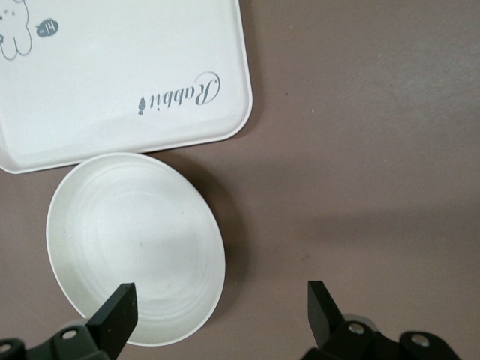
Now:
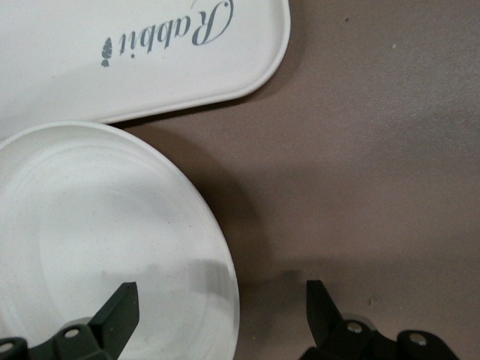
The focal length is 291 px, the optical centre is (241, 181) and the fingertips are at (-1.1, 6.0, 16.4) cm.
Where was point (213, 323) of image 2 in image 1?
[210, 274]
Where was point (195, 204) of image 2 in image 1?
[199, 201]
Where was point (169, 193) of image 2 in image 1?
[183, 194]
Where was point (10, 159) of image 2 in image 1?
[82, 173]
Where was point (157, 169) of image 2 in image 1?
[174, 180]
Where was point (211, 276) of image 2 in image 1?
[209, 245]
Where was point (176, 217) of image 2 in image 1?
[187, 209]
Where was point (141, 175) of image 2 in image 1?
[164, 183]
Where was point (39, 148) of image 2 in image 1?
[99, 166]
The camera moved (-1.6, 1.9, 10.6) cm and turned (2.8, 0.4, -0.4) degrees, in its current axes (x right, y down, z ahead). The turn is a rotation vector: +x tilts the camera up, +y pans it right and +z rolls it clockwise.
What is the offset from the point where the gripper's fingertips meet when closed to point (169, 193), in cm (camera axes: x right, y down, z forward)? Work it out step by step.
Same point in image 1: (183, 194)
Lens distortion: small
With the camera's turn undone = (183, 194) rotated by (-2.8, -0.4, 0.4) degrees = (181, 208)
Shift in y = 208 − 193 = 15 px
Pixels from centre = 208 − 181 = 27 px
Depth = (focal length × move down − pixels from centre × move ahead) / shift = (291 × 1.9 − 27 × 10.6) / 15 = (552.9 − 286.2) / 15 = 266.7 / 15 = 17.8 cm
Right of the camera = (x − centre x) × depth / focal length = (169 − 241) × 17.8 / 291 = -4.4 cm
Down from the camera = (y − centre y) × depth / focal length = (193 − 181) × 17.8 / 291 = 0.7 cm
From the fingertips = (right, down, depth) − fingertips = (-4.4, 0.7, 17.8) − (-1.1, 6.0, 16.4) = (-3.3, -5.3, 1.4) cm
Would closing now pinch that exact spot? no
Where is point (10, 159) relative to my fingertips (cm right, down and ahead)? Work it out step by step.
Same point in image 1: (82, 173)
Lens distortion: small
With the camera's turn undone = (82, 173) rotated by (-2.8, -0.4, 0.4) degrees = (79, 186)
Shift in x = 79 − 10 = 69 px
Pixels from centre = 79 − 241 = -162 px
Depth = (focal length × move right − pixels from centre × move ahead) / shift = (291 × (-1.6) − (-162) × 10.6) / 69 = (-465.6 − (-1717.2)) / 69 = 1251.6 / 69 = 18.1 cm
Right of the camera = (x − centre x) × depth / focal length = (10 − 241) × 18.1 / 291 = -14.4 cm
Down from the camera = (y − centre y) × depth / focal length = (159 − 181) × 18.1 / 291 = -1.4 cm
From the fingertips = (right, down, depth) − fingertips = (-14.4, -1.4, 18.1) − (-1.1, 6.0, 16.4) = (-13.3, -7.4, 1.7) cm
Would closing now pinch that exact spot? no
